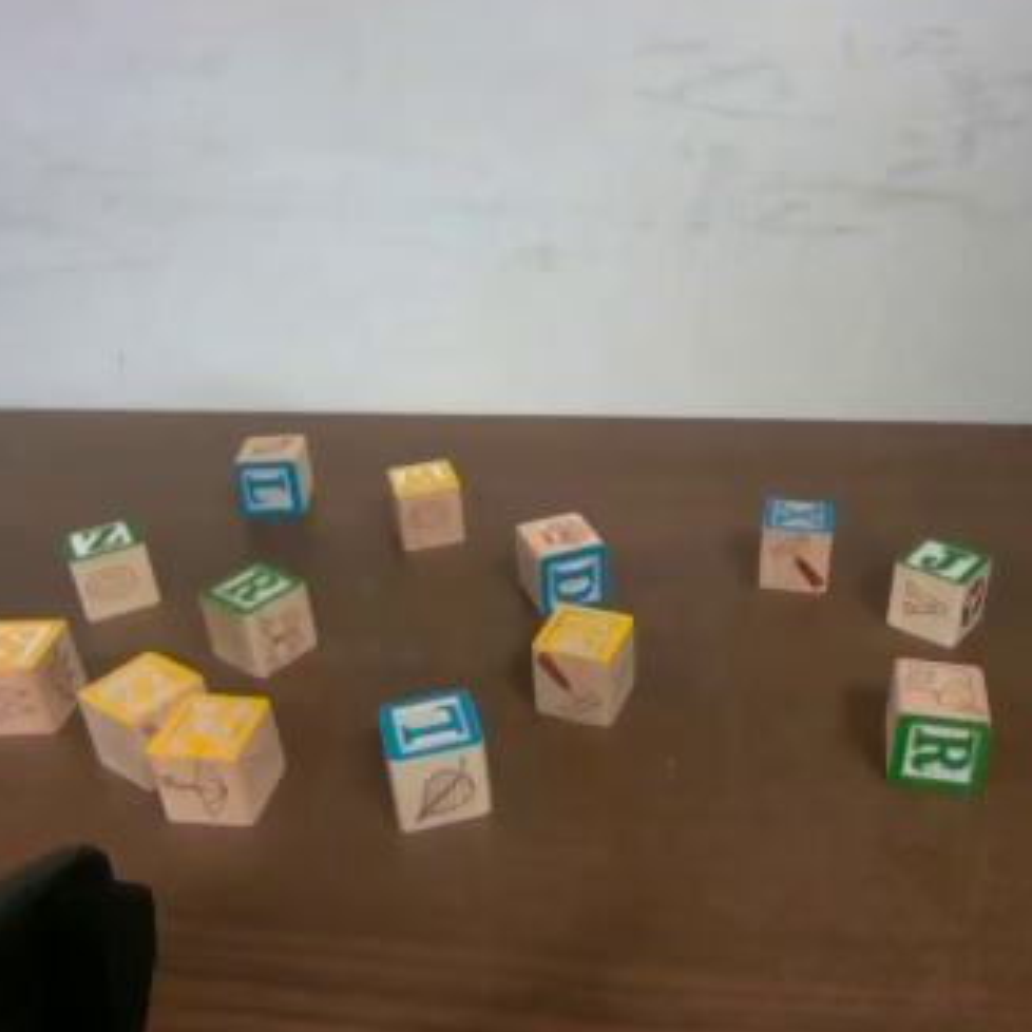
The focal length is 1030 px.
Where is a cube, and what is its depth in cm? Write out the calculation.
Pixel: (432, 732)
Opposite edges: (425, 699), (448, 820)
Size in the image = √((448 − 425)² + (820 − 699)²) = 123 px
True size ≈ 4.0 cm
Distance from the camera = focal length × true size ÷ size in the image = 1030 × 4.0 ÷ 123 = 33.5 cm
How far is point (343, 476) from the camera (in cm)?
56.2
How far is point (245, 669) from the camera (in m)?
0.409
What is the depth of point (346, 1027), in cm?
27.3
